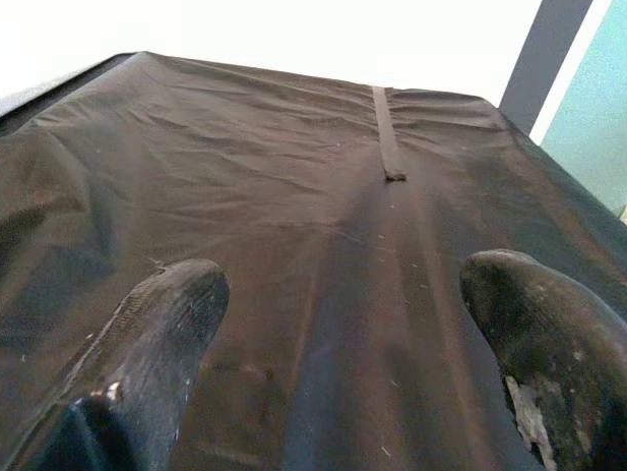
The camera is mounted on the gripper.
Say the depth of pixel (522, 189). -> It's roughly 12.2 inches from the lens.
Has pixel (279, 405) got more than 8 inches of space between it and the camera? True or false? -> False.
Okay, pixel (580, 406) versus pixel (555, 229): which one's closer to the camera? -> The closer one is pixel (580, 406).
